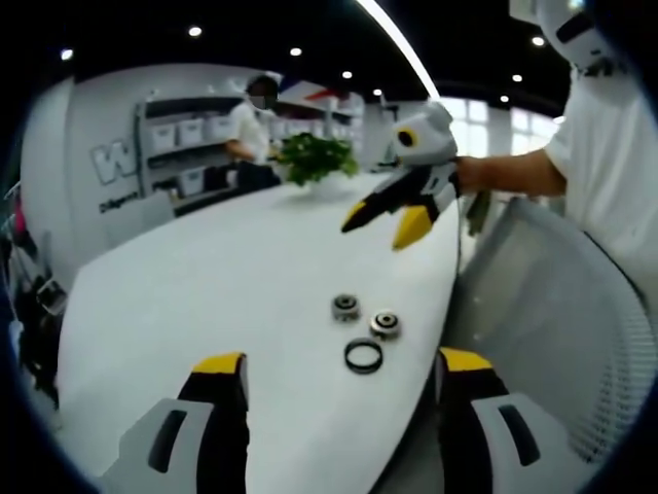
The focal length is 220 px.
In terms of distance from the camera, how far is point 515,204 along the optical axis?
0.844 ft

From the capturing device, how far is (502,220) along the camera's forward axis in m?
0.286

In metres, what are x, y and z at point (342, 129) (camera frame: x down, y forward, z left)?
(-2.407, 3.808, -0.129)

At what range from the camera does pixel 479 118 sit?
3.371m

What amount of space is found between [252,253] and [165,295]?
233mm

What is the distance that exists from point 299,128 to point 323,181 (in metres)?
2.611

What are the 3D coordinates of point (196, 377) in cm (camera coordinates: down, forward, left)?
(5.6, 7.1, 6.2)

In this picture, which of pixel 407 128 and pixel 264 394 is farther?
pixel 407 128

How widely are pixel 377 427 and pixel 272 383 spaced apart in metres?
0.121

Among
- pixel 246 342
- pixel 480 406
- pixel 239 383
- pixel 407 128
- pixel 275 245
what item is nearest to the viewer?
pixel 480 406

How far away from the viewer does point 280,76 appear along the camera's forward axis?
2364 millimetres

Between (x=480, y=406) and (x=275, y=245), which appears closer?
(x=480, y=406)

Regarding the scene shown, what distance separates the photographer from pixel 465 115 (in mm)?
3539

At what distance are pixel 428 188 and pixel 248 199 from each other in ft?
3.583

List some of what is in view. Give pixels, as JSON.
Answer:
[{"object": "loose black rubber ring", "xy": [362, 355]}]

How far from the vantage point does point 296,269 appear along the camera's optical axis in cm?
42.4

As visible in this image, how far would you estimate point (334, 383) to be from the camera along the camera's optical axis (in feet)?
0.670

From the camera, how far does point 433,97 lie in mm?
3782
